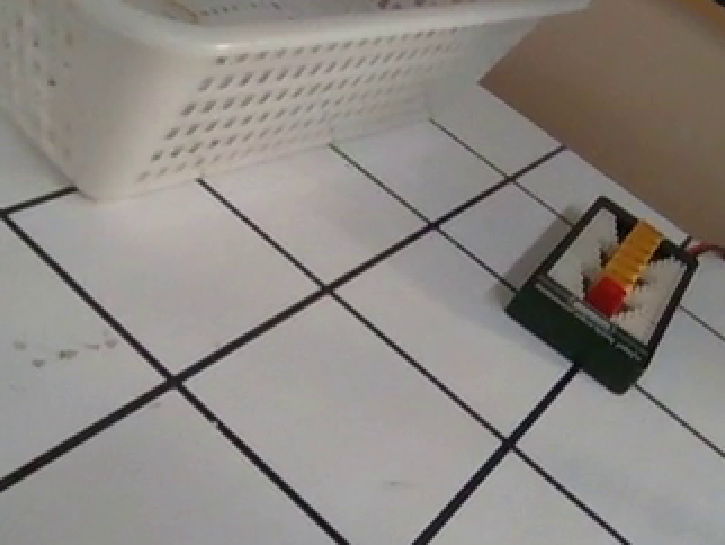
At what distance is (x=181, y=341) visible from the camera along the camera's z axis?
32.9 cm

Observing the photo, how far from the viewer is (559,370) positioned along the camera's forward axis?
424 millimetres

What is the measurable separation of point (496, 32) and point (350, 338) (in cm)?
19.8

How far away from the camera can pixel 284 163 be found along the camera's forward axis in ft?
1.491

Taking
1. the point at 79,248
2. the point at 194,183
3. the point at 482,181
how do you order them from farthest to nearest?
the point at 482,181, the point at 194,183, the point at 79,248

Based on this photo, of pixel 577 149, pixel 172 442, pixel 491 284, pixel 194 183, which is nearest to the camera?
pixel 172 442

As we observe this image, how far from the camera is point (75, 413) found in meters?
0.283

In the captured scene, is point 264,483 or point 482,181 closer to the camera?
point 264,483

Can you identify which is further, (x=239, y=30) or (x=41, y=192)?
(x=41, y=192)

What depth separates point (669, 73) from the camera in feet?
2.118

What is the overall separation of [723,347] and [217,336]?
30.3 centimetres

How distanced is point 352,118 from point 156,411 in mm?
215

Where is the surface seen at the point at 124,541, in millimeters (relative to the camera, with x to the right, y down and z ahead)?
(-71, 81, 257)

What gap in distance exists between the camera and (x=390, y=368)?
0.372 m

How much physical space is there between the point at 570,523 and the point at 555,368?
3.59 inches

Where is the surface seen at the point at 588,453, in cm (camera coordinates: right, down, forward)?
(9.5, 7.7, 38.7)

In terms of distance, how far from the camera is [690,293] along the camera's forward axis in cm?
54.0

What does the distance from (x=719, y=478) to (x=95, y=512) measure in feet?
0.940

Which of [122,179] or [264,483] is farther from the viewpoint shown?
[122,179]

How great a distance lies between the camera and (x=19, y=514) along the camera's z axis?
24.7 centimetres

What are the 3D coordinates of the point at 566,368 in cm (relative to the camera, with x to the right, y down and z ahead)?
(9.4, 4.5, 42.8)

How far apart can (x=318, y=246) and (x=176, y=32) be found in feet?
0.507

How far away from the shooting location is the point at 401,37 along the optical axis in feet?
1.300
